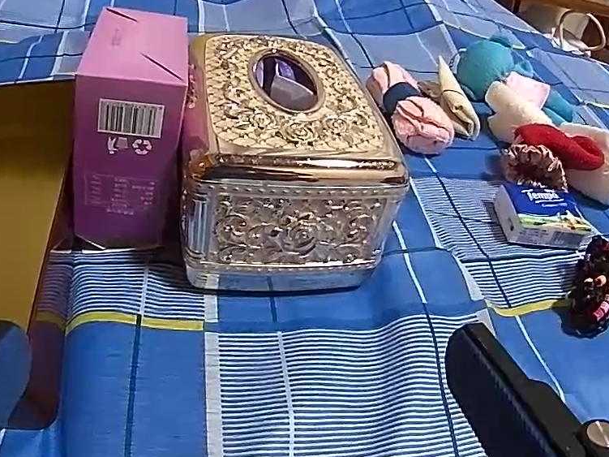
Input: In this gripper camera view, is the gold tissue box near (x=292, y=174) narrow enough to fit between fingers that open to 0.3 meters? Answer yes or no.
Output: yes
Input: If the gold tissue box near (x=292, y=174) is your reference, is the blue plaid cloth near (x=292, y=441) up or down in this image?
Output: down
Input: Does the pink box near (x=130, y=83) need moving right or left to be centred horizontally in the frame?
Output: right
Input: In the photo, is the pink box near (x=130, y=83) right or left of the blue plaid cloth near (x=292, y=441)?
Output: left
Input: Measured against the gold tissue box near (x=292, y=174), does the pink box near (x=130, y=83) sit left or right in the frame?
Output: left
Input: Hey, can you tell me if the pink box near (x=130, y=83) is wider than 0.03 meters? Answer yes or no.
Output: yes
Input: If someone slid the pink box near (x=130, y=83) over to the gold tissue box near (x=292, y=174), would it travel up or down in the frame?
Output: down
